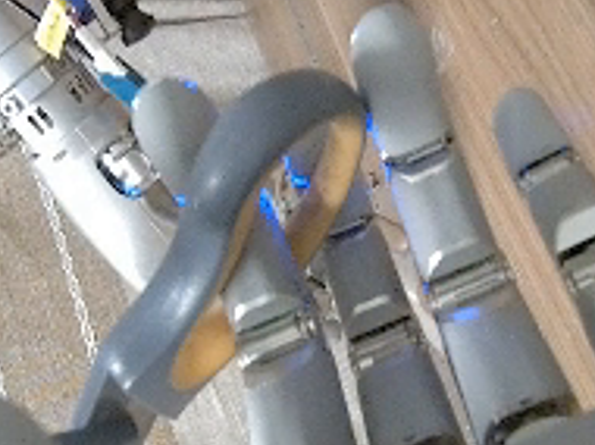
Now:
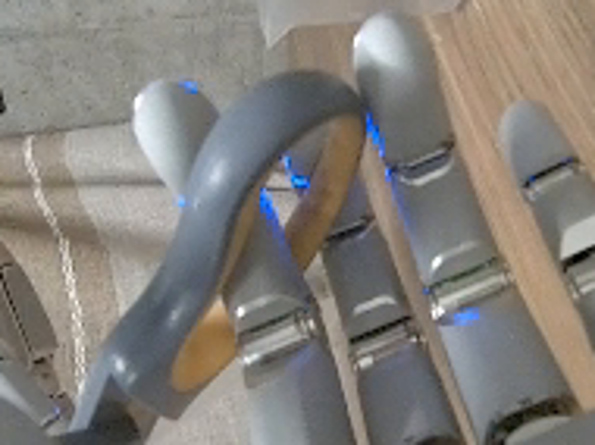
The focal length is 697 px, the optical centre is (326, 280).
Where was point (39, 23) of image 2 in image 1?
out of view
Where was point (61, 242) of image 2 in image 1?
hidden
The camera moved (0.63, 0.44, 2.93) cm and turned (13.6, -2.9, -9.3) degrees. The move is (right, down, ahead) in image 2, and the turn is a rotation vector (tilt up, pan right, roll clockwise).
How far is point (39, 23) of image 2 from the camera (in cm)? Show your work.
In image 1: out of view, so can't triangulate
Depth by eye ≈ 95.9 cm
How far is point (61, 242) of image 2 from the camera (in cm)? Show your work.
In image 1: hidden, so can't triangulate
Depth by eye ≈ 95.8 cm
